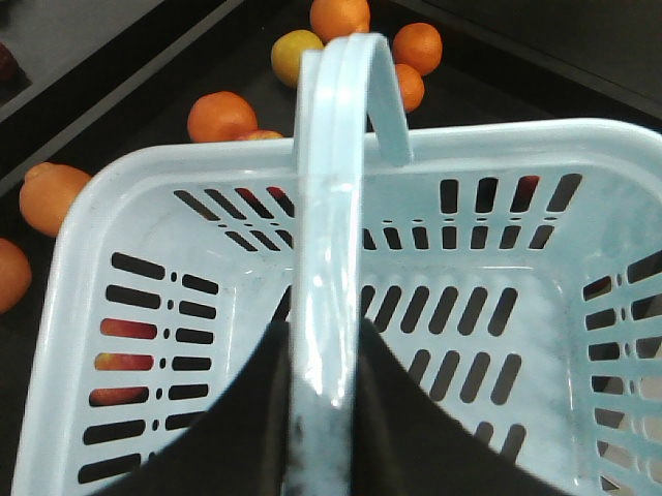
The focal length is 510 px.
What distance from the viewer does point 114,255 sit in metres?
0.257

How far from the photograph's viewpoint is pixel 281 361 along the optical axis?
0.308 ft

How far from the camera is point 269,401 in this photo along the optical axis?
8.1 centimetres

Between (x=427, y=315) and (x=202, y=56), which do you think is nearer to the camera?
(x=427, y=315)

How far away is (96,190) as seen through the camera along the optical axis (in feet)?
0.776

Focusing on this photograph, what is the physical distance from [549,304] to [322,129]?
25.0cm

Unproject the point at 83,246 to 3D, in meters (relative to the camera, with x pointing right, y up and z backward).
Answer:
(-0.108, -0.009, -0.230)

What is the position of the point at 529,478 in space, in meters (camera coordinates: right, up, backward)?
(0.025, -0.031, -0.063)

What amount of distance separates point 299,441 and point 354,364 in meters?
0.017

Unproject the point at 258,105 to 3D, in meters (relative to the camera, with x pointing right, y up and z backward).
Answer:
(-0.098, 0.184, -0.772)

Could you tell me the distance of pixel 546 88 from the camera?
27.61 inches

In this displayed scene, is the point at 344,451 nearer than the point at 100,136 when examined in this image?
Yes

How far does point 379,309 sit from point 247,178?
0.459 feet

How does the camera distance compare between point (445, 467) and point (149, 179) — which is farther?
point (149, 179)

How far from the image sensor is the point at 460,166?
21.1 cm

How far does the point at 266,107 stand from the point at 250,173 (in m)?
0.554

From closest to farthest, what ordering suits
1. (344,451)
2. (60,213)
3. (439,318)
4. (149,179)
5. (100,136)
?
(344,451) → (149,179) → (439,318) → (60,213) → (100,136)

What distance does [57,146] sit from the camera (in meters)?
0.670

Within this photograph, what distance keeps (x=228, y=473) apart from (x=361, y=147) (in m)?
0.070

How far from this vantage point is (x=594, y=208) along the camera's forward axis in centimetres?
23.0

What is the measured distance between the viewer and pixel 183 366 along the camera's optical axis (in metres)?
0.310

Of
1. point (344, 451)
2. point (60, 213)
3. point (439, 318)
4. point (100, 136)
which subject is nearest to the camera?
point (344, 451)

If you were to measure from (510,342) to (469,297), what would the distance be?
1.39 inches
